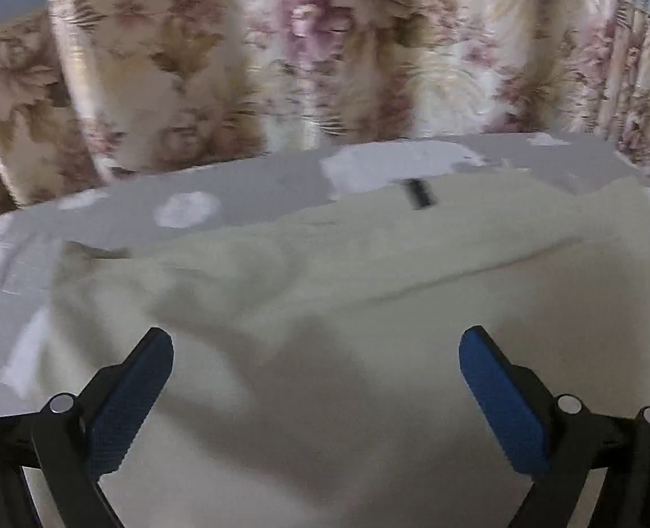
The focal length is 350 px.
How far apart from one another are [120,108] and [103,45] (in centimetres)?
7.6

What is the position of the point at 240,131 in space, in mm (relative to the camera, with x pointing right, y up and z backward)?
(-120, 189, -468)

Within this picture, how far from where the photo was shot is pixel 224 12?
1.102ft

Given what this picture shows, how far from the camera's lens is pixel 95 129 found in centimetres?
31.2

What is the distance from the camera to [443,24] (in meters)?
0.37

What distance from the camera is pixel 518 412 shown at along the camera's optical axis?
75 mm

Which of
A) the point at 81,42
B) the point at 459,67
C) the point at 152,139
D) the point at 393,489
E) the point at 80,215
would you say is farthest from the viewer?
the point at 459,67

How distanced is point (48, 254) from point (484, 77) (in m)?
0.57

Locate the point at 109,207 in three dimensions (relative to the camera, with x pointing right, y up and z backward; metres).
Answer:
(-0.232, 0.057, -0.325)

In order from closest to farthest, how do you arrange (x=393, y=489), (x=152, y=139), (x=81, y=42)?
(x=393, y=489), (x=81, y=42), (x=152, y=139)

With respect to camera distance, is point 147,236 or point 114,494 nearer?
point 114,494

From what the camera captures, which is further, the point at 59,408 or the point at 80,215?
the point at 80,215

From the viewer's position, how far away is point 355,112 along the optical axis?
1.364 feet

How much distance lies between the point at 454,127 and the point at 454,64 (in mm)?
97

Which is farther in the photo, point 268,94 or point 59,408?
point 268,94

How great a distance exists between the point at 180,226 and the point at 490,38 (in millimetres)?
433

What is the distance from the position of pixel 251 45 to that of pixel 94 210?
10.90 inches

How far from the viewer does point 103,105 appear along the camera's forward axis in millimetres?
295

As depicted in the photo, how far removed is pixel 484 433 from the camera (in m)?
0.15

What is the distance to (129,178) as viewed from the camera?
14.38 inches

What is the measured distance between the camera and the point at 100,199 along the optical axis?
1.105ft

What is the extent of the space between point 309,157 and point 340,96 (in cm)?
9.9

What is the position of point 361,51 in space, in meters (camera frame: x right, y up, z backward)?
(0.046, 0.251, -0.363)
